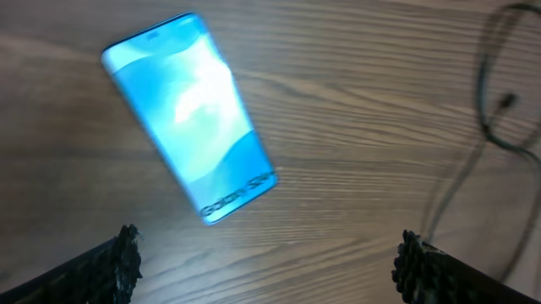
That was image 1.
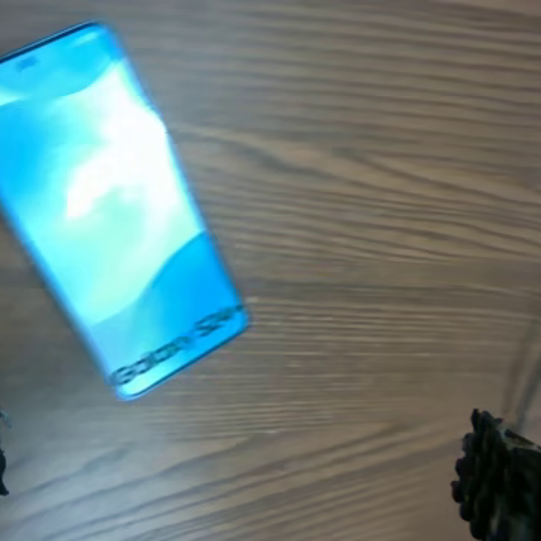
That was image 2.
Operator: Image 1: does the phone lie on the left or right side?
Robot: left
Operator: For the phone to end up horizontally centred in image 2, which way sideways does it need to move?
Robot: right
